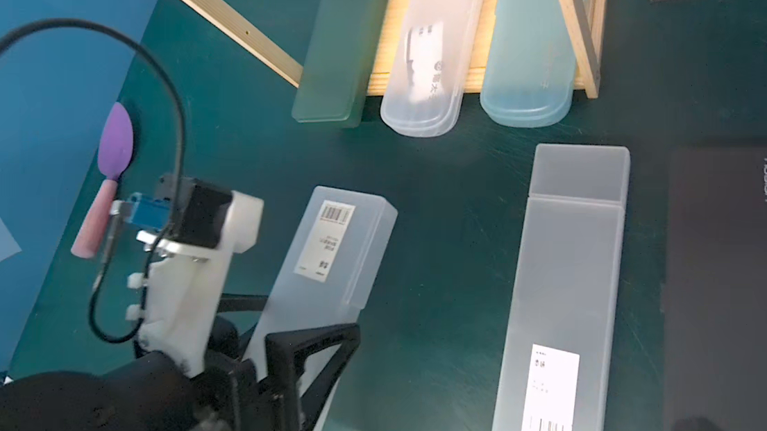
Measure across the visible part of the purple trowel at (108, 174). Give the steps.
True size ~ 21.1 cm
Edge pixels: (86, 258), (125, 110)
Size in pixels = sqrt((125 - 86)**2 + (258 - 110)**2) = 153 px
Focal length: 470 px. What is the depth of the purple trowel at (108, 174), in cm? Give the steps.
Distance from the camera = focal length * true size / size in pixels = 470 * 21.1 / 153 = 64.8 cm
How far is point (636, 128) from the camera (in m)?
0.38
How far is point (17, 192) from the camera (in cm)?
64.3
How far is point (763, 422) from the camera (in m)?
0.27
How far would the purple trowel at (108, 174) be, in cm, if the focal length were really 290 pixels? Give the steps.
Distance from the camera = focal length * true size / size in pixels = 290 * 21.1 / 153 = 40.0 cm
